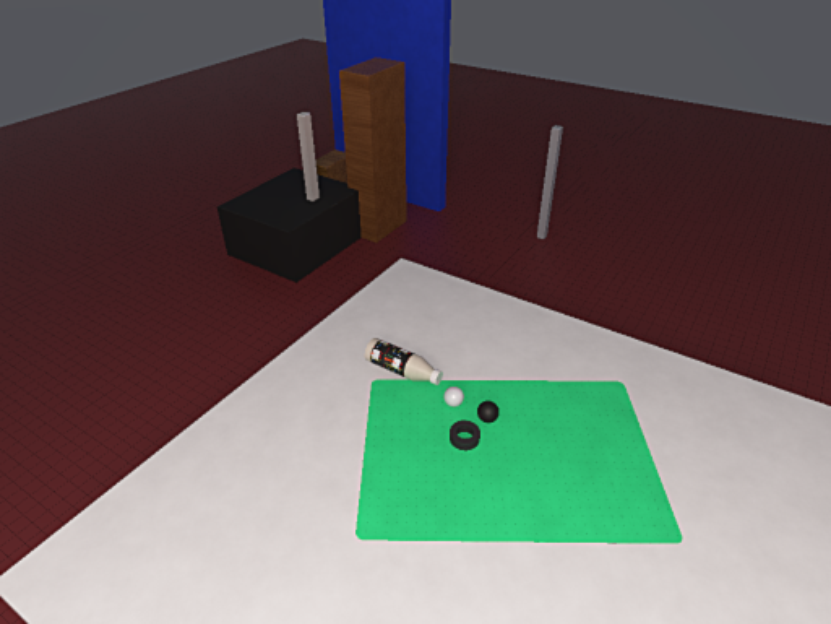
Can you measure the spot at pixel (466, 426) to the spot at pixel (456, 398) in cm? 6.2
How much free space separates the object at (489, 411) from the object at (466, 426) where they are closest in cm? 1.7
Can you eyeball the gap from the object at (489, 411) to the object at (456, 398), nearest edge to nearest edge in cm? 3.6
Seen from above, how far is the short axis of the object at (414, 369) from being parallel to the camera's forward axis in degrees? 33
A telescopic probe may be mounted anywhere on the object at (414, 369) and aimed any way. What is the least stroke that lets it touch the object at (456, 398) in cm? 2.9
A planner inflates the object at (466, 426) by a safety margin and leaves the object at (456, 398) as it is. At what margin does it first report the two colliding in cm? 4.3
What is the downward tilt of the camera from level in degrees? 37
